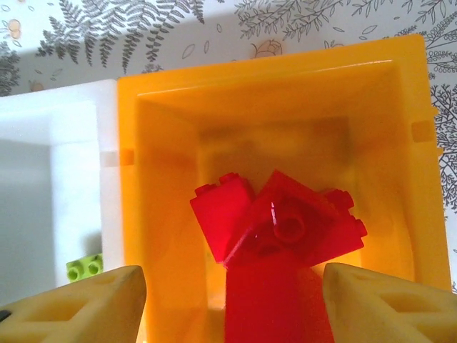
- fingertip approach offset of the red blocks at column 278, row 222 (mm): 38
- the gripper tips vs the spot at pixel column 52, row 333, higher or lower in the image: higher
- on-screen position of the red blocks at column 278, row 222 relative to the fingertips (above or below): above
